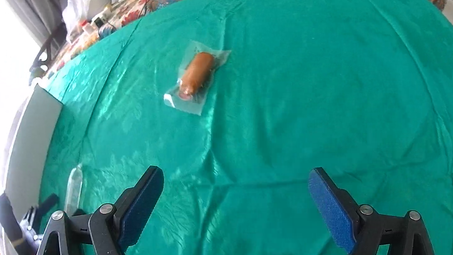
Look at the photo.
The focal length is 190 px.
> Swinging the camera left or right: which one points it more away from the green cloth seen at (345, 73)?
Left.
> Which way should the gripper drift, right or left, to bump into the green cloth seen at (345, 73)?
Right.
